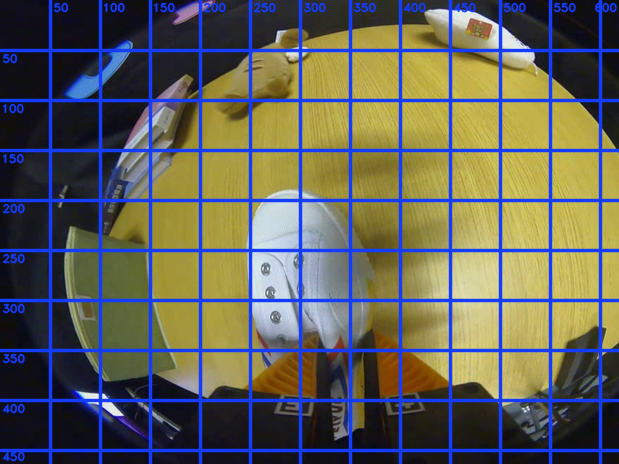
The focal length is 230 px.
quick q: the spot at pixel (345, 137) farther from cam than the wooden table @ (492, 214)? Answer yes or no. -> Yes
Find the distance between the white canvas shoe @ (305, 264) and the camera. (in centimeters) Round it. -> 14
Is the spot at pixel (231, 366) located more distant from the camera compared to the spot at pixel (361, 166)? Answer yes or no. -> Yes
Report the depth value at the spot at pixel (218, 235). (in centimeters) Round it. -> 28
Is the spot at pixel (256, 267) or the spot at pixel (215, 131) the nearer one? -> spot at pixel (256, 267)
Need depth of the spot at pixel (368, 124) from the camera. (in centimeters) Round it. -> 21
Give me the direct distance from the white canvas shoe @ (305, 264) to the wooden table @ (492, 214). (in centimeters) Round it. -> 16
